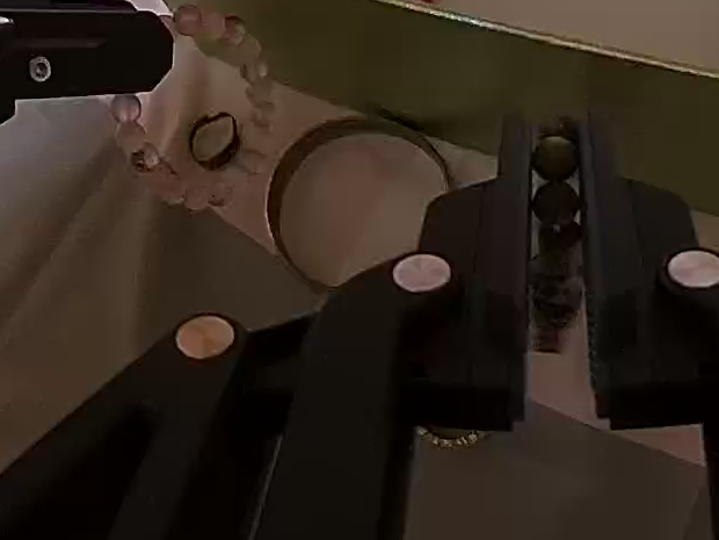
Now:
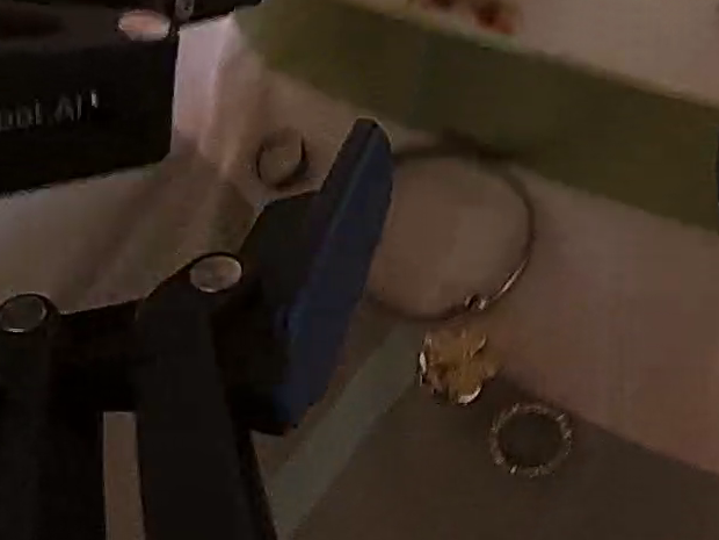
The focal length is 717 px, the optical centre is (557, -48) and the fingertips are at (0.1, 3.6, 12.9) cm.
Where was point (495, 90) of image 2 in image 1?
[421, 60]
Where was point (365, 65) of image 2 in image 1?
[293, 43]
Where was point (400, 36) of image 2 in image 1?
[326, 12]
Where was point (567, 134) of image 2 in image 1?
[494, 100]
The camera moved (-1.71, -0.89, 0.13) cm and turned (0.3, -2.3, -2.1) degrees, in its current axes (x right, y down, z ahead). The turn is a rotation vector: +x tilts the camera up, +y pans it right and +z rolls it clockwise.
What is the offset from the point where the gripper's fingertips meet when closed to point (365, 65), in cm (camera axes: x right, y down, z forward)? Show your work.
Match in image 1: (293, 43)
Lens distortion: too large to triangulate
Depth by eye: about 20.3 cm
Right of the camera: about -5.6 cm
Down from the camera: about 3.3 cm
From the fingertips = (right, down, depth) - fingertips = (-5.6, 3.3, 20.3) - (0.1, 3.6, 12.9) = (-5.7, -0.3, 7.4) cm
Would the fingertips close on that exact spot? no
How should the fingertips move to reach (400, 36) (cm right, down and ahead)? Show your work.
Match in image 1: (326, 12)
Lens distortion: too large to triangulate
Depth by eye: about 17.8 cm
Right of the camera = (x - centre x) * depth / focal length = (400 - 557) * 17.8 / 717 = -3.9 cm
Down from the camera = (y - centre y) * depth / focal length = (36 - (-48)) * 17.8 / 717 = 2.1 cm
From the fingertips = (right, down, depth) - fingertips = (-3.9, 2.1, 17.8) - (0.1, 3.6, 12.9) = (-4.0, -1.5, 4.9) cm
Would the fingertips close on that exact spot? no
